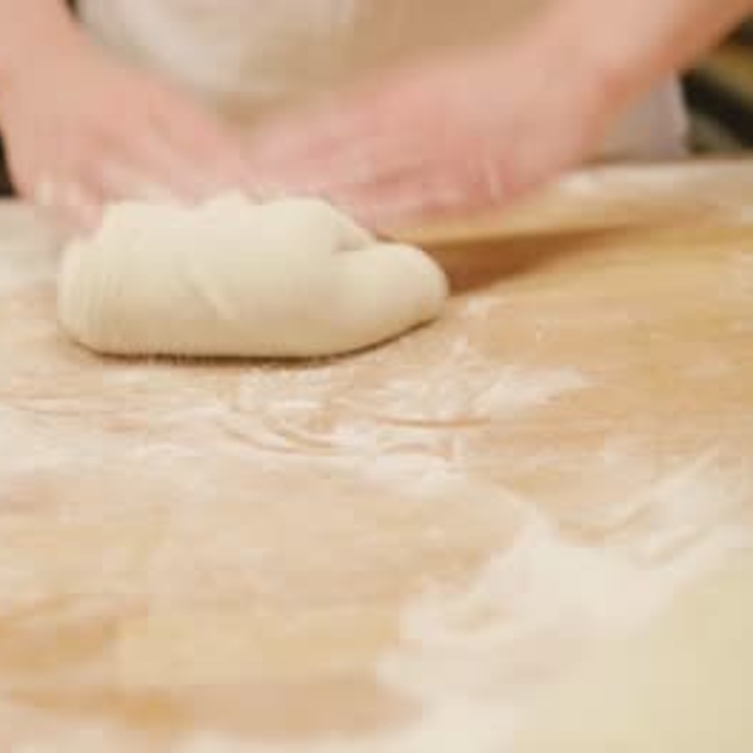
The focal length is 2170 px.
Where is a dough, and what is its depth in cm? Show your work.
Position in the image: (241, 280)
Endpoints: (61, 280), (446, 283)
Span in pixels = √((446 - 61)² + (283 - 280)²) = 385 px
Real span ≈ 19.0 cm
Depth = focal length · real span / span in pixels = 2170 · 19.0 / 385 = 107.1 cm
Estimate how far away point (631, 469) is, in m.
0.973
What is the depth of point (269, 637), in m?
0.885
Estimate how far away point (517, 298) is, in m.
1.136
